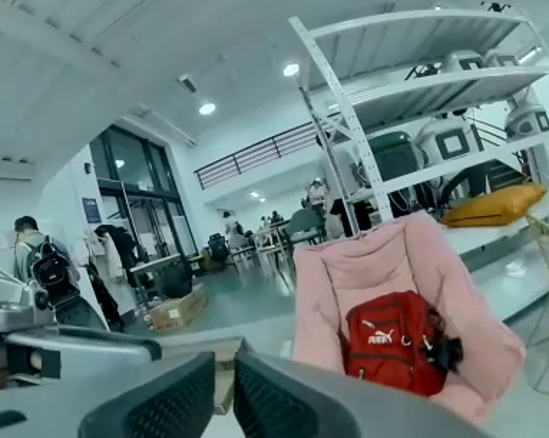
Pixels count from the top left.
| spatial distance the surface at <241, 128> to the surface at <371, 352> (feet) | 21.8 |
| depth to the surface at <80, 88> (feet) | 4.2 |
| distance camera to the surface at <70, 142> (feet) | 5.6 |
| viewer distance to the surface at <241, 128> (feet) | 20.7 |
